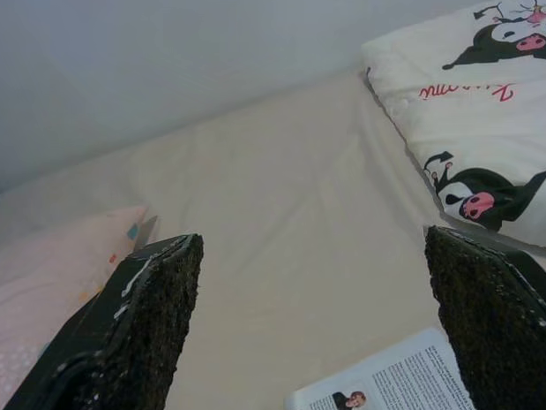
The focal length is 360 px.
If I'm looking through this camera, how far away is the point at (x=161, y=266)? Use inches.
3.0 in
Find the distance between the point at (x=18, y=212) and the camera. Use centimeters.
95.9 cm
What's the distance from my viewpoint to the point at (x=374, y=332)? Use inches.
17.4 in
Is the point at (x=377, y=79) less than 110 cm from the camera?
yes
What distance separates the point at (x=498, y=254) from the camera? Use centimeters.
7.3 cm
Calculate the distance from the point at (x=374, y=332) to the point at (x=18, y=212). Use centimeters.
95.4 cm
